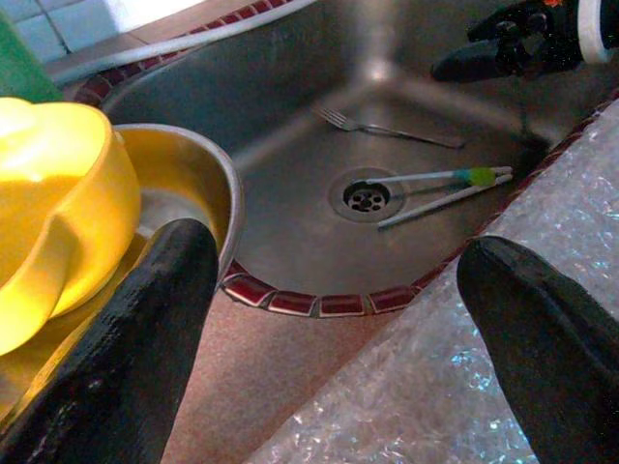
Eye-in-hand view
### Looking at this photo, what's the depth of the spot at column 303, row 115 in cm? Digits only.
50.4

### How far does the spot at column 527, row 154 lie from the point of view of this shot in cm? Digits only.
44.1

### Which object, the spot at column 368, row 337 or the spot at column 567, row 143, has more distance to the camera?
spot at column 567, row 143

